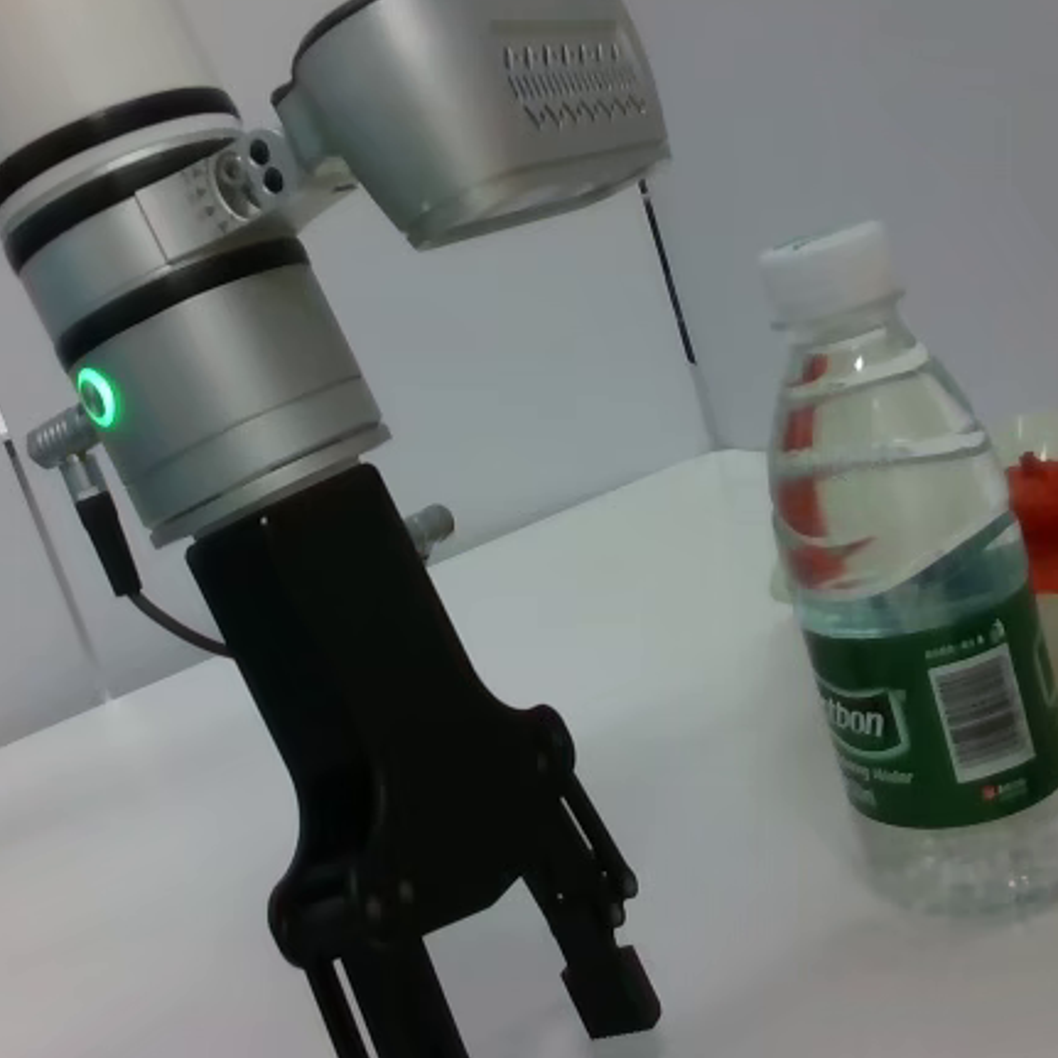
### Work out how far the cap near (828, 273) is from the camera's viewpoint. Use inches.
The cap near (828, 273) sits about 14.1in away.

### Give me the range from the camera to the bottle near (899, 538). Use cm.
36.2cm.

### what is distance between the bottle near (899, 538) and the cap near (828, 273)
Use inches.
I'd say 2.6in.

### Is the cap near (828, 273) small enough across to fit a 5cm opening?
yep

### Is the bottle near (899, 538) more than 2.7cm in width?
yep

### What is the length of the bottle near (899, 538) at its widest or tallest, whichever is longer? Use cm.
It comes to about 17.8cm.

